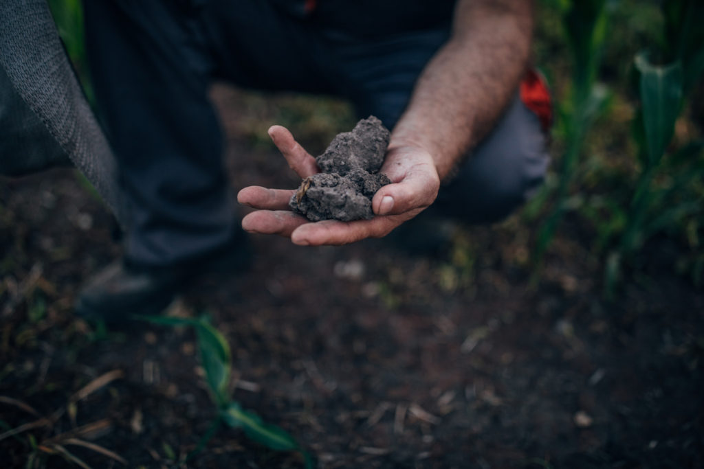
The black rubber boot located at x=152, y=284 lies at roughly 27.5 inches from the camera.
